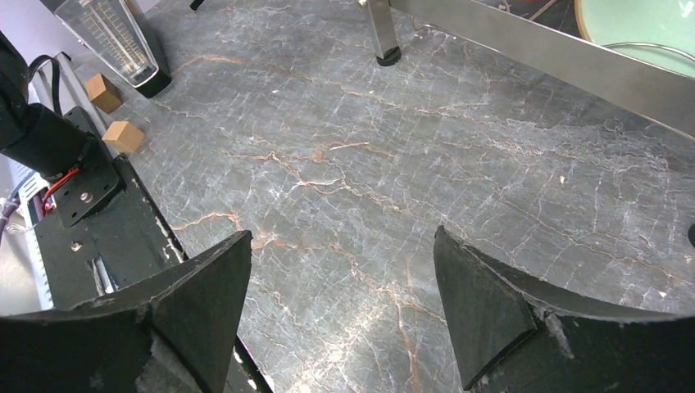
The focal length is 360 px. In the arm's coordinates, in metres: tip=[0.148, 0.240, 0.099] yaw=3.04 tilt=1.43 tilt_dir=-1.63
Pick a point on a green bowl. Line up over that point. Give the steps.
Green bowl: at (614, 20)
Going straight down, the gripper lands at: (389, 294)
Gap right in the picture ≈ 0.153 m
Gap up in the picture ≈ 0.128 m
Picture right, in the arm's axes = (cos(yaw), sin(yaw)) = (cos(3.04), sin(3.04)) = (-0.995, 0.101)
Picture up, in the arm's axes = (-sin(yaw), cos(yaw)) = (-0.101, -0.995)
Move = gap right · picture right + gap up · picture up = 0.153 · (-0.995, 0.101) + 0.128 · (-0.101, -0.995) = (-0.165, -0.112) m
Goal = tip + move = (0.148, 0.240) + (-0.165, -0.112) = (-0.017, 0.128) m
Distance to move = √((-0.165)² + (-0.112)²) = 0.199 m
Lined up before the move (within 0.02 m)? 0.199 ≥ 0.02, so no
